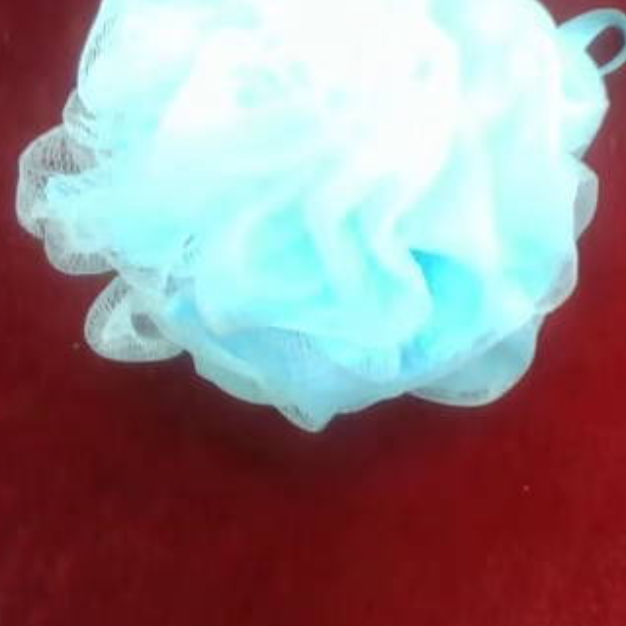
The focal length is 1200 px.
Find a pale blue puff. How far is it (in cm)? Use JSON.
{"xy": [315, 149], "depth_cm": 26.9}
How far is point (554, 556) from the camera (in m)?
0.33
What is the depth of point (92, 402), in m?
0.36
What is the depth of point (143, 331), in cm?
30.6
